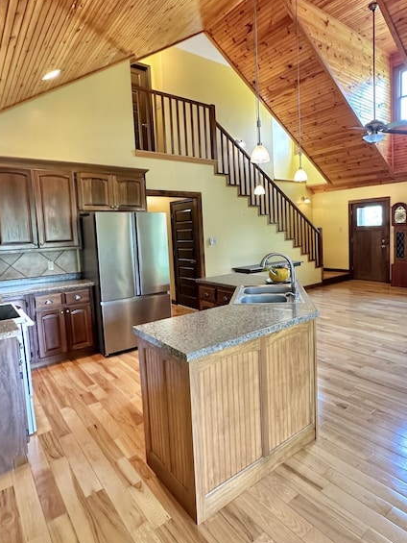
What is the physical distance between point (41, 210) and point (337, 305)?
16.4 feet

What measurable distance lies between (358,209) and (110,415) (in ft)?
25.5

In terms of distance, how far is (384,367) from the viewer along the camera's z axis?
3.39 m

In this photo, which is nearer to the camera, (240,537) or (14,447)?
(240,537)

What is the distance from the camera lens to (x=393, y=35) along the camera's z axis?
15.0 feet

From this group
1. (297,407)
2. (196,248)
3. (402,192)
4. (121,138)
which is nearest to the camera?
(297,407)

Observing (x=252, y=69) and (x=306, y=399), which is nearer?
(x=306, y=399)

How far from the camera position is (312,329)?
2.25m

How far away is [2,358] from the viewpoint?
2391 millimetres

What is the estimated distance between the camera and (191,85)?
7.35 meters

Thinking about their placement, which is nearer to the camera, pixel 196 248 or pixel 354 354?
pixel 354 354

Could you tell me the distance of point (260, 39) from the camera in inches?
224

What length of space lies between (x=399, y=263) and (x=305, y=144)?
11.5 feet

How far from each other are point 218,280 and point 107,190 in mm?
2016

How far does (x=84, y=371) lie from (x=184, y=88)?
20.1ft

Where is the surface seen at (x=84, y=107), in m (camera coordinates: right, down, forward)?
(-1.55, -2.20, 4.61)

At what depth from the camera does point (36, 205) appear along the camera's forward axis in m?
4.25

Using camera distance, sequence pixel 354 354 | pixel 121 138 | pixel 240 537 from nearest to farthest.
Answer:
1. pixel 240 537
2. pixel 354 354
3. pixel 121 138

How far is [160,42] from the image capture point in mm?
4189

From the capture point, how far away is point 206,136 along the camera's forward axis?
6.16m

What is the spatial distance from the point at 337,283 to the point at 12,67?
7636mm

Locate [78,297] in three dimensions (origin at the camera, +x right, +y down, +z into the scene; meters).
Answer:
(-1.49, 0.30, 4.33)

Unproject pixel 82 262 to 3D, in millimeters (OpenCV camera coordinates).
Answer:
(-1602, -132, 4756)
